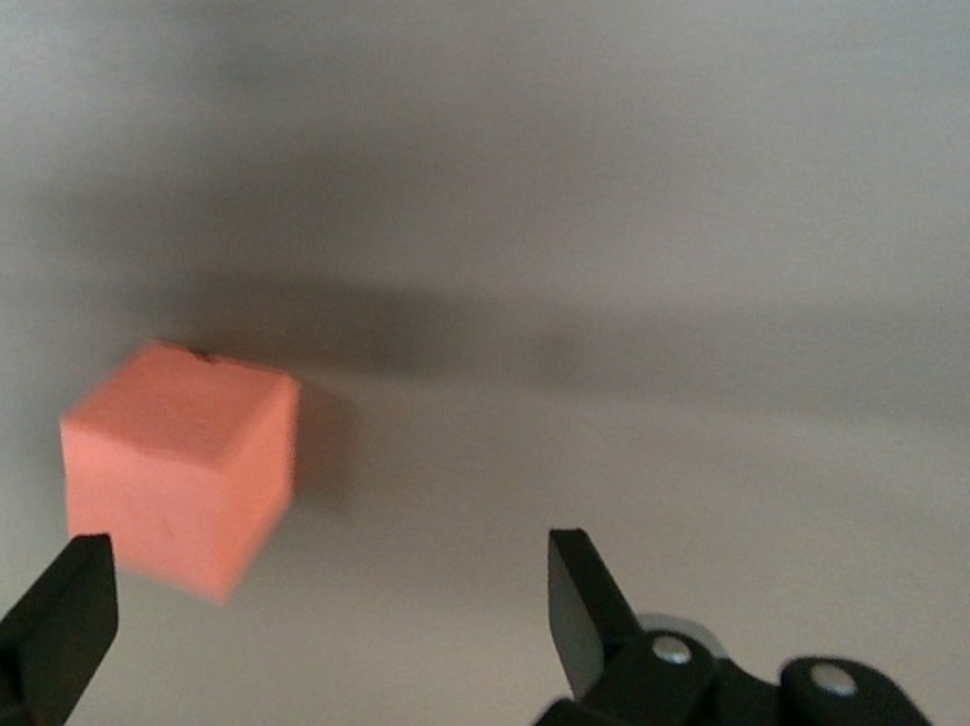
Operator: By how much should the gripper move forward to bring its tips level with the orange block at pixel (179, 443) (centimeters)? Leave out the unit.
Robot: 7.0
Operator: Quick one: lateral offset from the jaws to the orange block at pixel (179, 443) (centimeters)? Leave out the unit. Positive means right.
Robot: -5.3
